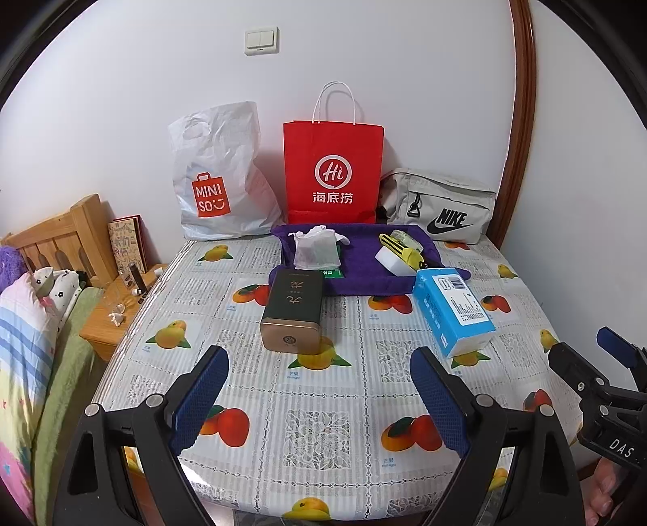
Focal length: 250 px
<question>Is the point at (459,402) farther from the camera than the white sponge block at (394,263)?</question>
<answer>No.</answer>
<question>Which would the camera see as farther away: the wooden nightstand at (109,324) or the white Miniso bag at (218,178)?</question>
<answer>The wooden nightstand is the farther one.</answer>
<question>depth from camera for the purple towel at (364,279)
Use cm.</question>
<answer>About 42.8 cm.</answer>
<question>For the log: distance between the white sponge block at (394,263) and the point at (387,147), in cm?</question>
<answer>That's roughly 39.3 cm.</answer>
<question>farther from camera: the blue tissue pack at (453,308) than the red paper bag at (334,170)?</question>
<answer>No.</answer>
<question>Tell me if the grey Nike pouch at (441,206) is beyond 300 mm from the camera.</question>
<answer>Yes.</answer>
